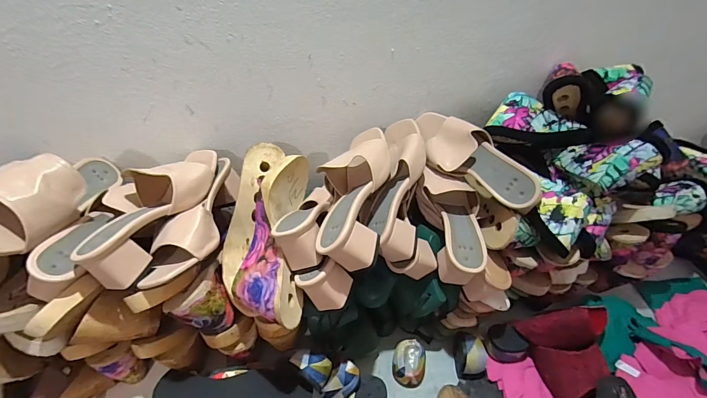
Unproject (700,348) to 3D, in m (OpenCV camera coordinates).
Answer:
(0.580, 0.249, 0.604)

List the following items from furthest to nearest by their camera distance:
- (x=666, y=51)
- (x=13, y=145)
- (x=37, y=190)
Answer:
(x=666, y=51), (x=13, y=145), (x=37, y=190)

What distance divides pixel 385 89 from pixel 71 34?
1.406 feet

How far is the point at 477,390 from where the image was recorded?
561 mm

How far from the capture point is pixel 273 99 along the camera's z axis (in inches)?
22.12

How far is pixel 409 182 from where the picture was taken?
1.677 ft

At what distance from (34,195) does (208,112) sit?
239 mm

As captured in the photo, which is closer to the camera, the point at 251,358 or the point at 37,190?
the point at 37,190

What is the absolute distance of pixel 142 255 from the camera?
1.427ft

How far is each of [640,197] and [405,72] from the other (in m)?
0.466

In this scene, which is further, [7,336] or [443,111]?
[443,111]

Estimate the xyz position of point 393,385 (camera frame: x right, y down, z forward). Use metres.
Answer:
(0.063, 0.291, 0.566)

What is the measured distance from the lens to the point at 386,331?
0.612 m

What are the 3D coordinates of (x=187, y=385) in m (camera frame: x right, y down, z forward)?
(-0.230, 0.258, 0.502)

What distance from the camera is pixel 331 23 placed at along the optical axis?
510 mm

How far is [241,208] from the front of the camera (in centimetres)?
53.9

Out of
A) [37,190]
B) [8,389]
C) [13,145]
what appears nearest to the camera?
[37,190]

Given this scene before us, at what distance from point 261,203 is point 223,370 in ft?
0.829

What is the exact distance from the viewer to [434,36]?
1.815 feet

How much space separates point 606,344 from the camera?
1.948 ft

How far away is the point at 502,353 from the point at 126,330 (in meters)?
0.550

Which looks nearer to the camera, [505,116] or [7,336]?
[7,336]

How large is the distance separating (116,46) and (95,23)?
32 millimetres
